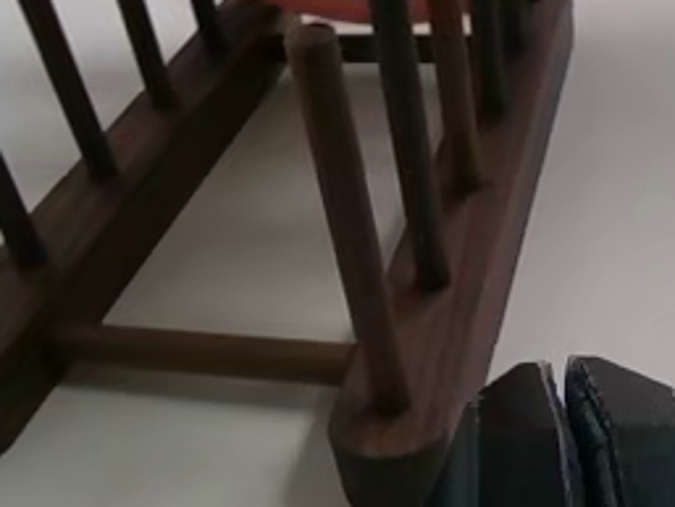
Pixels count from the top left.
pixel (639, 264) z-depth (millimetres): 248
pixel (510, 177) z-depth (millimetres): 258
pixel (43, 221) z-depth (millimetres): 282
pixel (376, 292) z-depth (millimetres): 186
pixel (497, 132) z-depth (millimetres): 274
pixel (127, 237) z-depth (millimetres): 285
pixel (366, 437) camera depth (millimetres): 197
straight-line distance pixel (639, 264) to pixel (497, 132) (millimetres): 54
